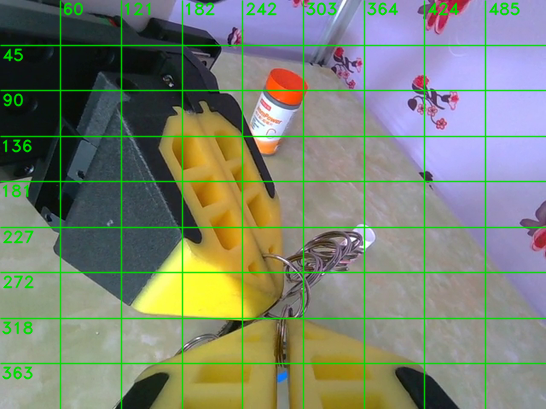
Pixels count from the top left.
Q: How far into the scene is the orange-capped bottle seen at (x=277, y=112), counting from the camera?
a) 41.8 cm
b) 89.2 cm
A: a) 41.8 cm
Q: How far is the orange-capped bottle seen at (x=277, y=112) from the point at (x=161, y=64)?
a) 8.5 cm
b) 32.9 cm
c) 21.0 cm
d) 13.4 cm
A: b) 32.9 cm
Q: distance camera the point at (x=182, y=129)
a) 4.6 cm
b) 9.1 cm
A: b) 9.1 cm
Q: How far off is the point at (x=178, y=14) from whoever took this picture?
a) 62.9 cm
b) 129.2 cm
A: a) 62.9 cm
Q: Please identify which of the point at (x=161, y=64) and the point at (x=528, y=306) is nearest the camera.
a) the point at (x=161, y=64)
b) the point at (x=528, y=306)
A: a) the point at (x=161, y=64)
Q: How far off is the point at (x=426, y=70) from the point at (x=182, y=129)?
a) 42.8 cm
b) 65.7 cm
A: b) 65.7 cm
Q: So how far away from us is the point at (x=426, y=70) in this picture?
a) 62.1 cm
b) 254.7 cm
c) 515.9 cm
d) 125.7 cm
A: a) 62.1 cm
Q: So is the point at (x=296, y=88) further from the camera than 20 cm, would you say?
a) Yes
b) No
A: a) Yes
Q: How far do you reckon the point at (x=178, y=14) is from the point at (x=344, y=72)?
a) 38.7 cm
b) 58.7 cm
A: a) 38.7 cm
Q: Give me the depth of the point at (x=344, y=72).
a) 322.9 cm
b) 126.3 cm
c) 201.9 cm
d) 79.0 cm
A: d) 79.0 cm
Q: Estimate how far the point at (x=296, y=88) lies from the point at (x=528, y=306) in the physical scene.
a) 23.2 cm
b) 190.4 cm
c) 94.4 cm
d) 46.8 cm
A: d) 46.8 cm
